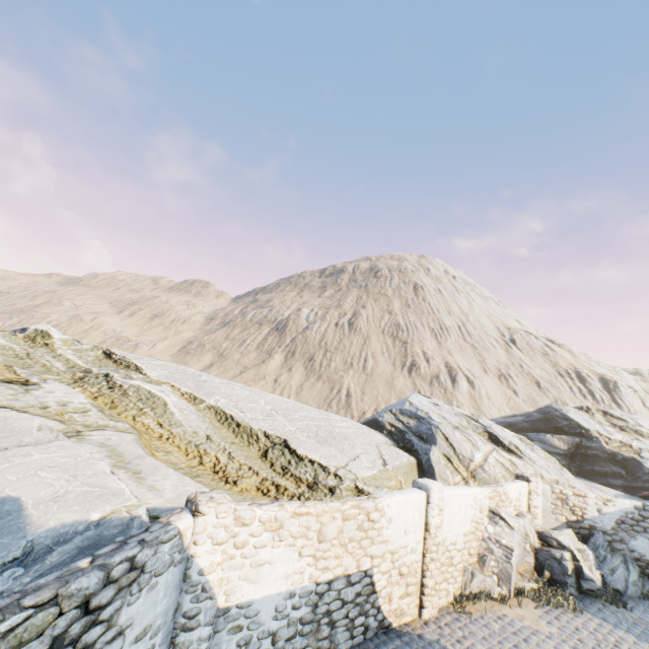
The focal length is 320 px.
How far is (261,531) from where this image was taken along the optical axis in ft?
20.3

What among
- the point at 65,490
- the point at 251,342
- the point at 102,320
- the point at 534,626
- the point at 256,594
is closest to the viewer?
the point at 65,490

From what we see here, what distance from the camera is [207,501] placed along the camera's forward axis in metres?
5.60

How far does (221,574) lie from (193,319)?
76014mm

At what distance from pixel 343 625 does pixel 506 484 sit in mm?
8089

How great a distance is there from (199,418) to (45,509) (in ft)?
20.6

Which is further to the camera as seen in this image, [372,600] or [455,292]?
[455,292]

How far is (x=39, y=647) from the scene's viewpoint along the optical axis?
129 inches

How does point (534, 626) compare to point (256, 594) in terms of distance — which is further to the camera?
point (534, 626)

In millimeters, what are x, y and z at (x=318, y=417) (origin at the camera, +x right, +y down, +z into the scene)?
(-243, 4050, 14164)

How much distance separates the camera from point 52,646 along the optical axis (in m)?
3.39

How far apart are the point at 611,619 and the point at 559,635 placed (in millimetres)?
2660

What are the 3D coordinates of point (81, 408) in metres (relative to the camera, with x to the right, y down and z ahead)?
(-6.76, 2.33, 9.03)

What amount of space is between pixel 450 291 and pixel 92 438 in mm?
77470

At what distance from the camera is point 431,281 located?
78.4 meters

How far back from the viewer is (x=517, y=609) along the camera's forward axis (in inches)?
371

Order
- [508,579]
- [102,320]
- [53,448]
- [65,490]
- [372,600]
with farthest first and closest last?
1. [102,320]
2. [508,579]
3. [372,600]
4. [53,448]
5. [65,490]

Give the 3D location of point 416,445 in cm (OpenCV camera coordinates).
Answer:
(409, 540, 1447)

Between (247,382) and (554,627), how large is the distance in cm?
4128

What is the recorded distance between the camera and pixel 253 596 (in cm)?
598

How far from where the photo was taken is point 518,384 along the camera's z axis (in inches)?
1908

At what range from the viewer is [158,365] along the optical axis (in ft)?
42.0
